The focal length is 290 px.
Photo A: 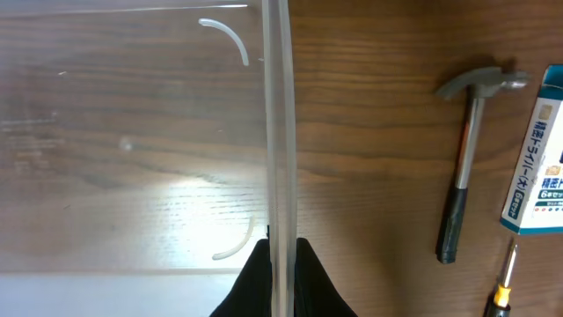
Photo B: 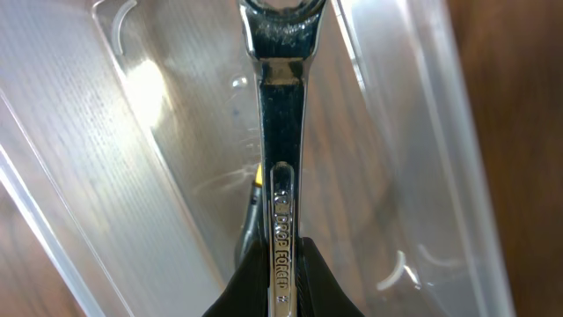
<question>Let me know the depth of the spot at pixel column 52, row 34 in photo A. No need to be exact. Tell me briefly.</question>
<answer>Roughly 19 centimeters.</answer>
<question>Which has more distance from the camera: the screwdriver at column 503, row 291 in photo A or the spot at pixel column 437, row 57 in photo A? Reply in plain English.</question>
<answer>The screwdriver at column 503, row 291 in photo A, by depth.</answer>
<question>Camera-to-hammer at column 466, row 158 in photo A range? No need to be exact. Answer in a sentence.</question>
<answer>It's 24 centimeters away.</answer>
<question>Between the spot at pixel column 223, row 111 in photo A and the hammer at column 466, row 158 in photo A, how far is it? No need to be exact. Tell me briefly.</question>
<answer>Around 21 centimeters, point to point.</answer>
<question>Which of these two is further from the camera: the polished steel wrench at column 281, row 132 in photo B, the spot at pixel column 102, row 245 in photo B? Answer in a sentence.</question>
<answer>The spot at pixel column 102, row 245 in photo B is farther.</answer>
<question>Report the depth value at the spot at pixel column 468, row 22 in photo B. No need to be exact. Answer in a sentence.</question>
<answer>It's roughly 19 centimeters from the lens.</answer>
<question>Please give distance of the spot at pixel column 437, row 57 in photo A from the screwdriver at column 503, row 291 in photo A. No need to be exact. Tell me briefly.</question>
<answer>Best guess: 26 centimeters.</answer>
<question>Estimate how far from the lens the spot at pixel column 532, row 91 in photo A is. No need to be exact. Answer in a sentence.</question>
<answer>It's 24 centimeters away.</answer>
